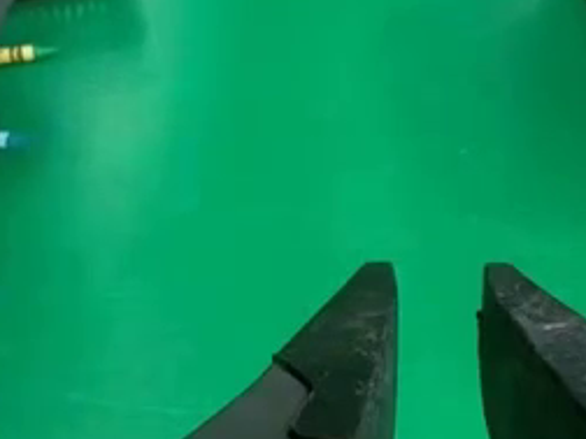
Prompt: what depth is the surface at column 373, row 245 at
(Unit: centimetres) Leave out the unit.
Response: 39.2

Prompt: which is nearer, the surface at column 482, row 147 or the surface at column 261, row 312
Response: surface at column 261, row 312

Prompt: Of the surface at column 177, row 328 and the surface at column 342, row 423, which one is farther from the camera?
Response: surface at column 177, row 328

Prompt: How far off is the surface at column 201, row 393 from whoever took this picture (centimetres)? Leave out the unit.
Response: 34.5

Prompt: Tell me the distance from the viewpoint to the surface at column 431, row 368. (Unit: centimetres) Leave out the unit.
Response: 35.7

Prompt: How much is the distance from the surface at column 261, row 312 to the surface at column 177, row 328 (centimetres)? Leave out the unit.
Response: 3.9

